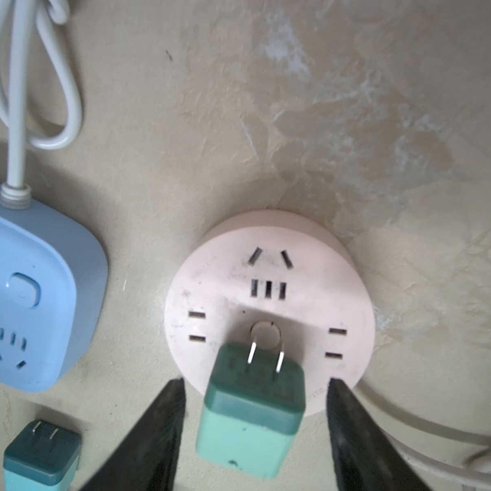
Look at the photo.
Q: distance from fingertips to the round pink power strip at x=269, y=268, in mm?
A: approximately 48 mm
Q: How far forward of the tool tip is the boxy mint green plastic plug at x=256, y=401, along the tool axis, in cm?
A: approximately 1.2 cm
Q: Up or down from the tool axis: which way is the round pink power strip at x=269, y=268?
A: up
